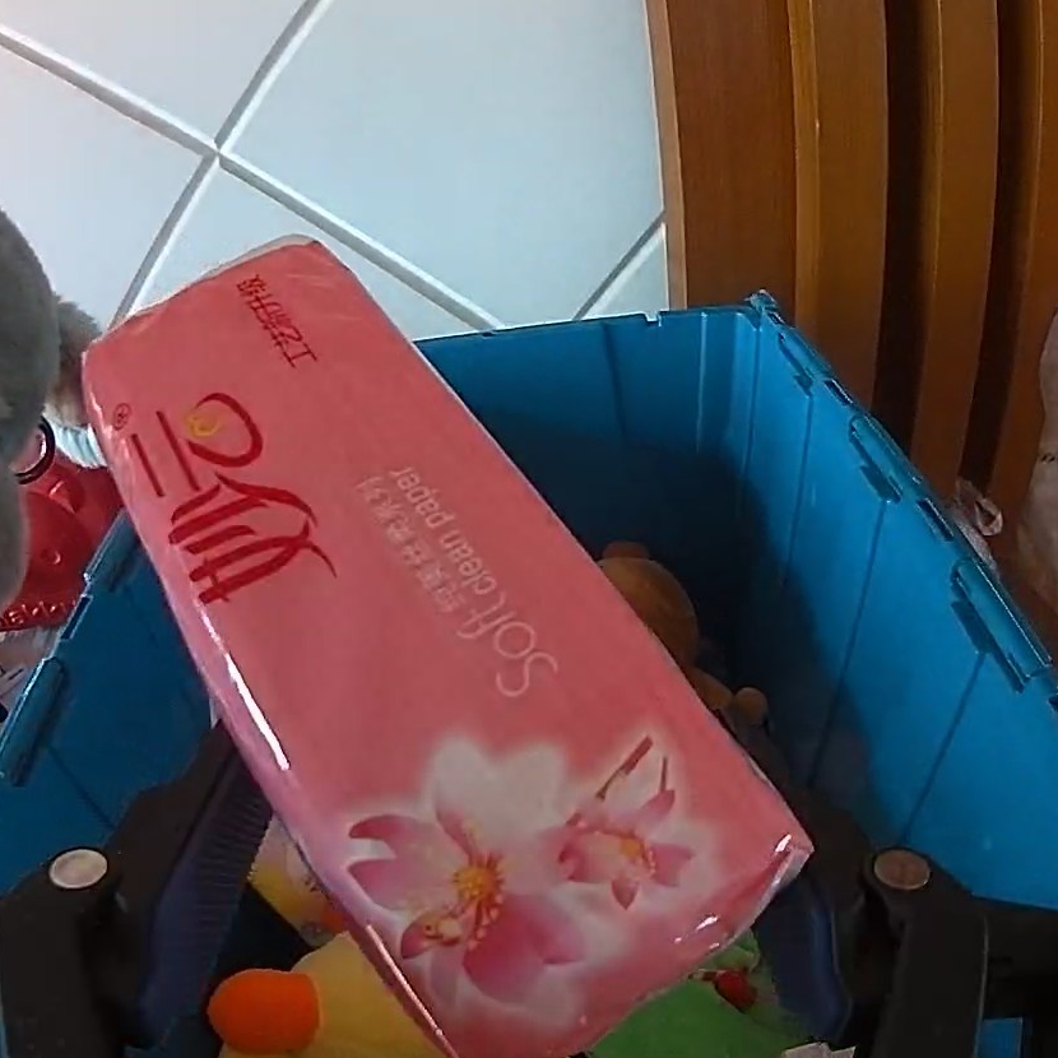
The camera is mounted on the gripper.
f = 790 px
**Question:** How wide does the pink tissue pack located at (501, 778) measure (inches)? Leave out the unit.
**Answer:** 1.9

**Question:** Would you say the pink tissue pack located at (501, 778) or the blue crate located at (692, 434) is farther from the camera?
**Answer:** blue crate

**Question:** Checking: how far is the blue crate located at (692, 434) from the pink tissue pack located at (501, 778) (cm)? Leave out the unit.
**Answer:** 53.3

